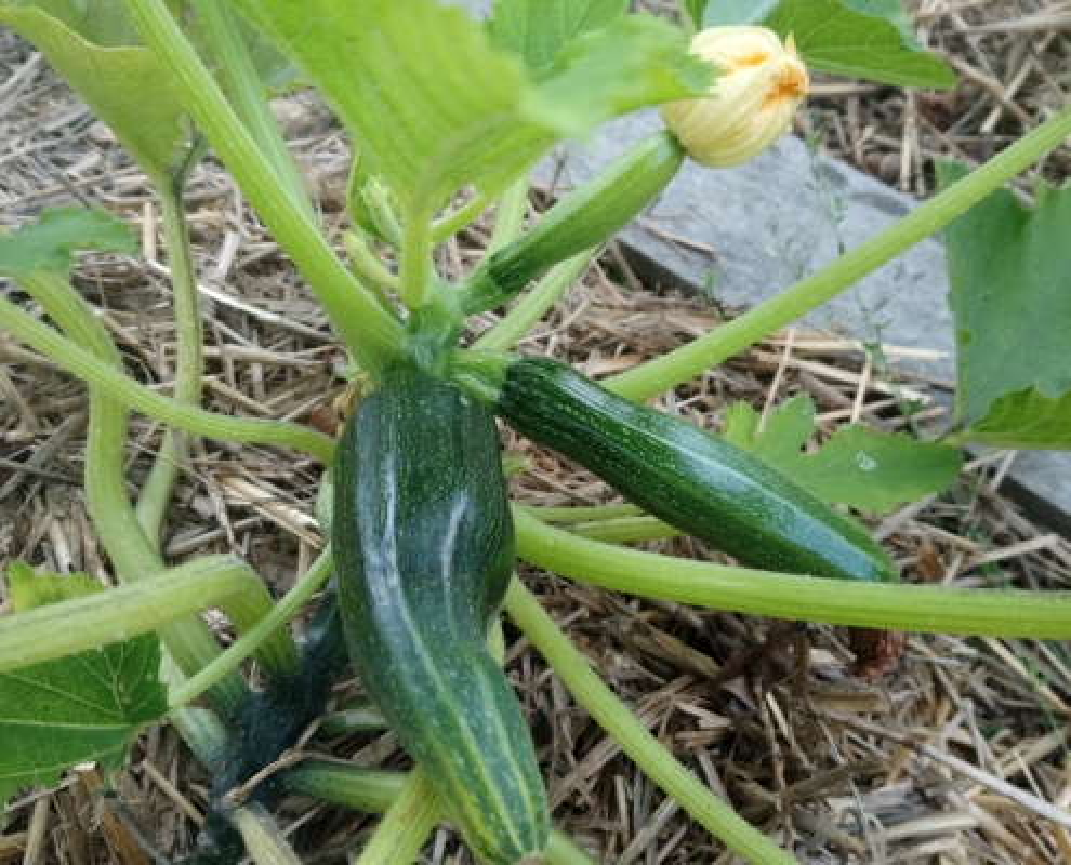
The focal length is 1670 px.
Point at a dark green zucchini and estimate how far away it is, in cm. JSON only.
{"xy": [686, 474], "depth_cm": 58.0}
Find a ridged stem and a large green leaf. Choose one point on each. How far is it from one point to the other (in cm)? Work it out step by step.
Ridged stem: at (182, 362), depth ≈ 65.9 cm
Large green leaf: at (844, 457), depth ≈ 65.7 cm
Difference across the image ≈ 26.4 cm
Depth difference = 65.9 - 65.7 = 0.2 cm
Distance = sqrt(difference across the image^2 + depth difference^2) = sqrt(26.4^2 + 0.2^2) = 26.4 cm
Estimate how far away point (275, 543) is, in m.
0.69
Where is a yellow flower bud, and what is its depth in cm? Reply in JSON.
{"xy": [738, 96], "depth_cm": 58.0}
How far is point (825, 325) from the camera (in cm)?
84.7
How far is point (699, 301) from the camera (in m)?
0.84
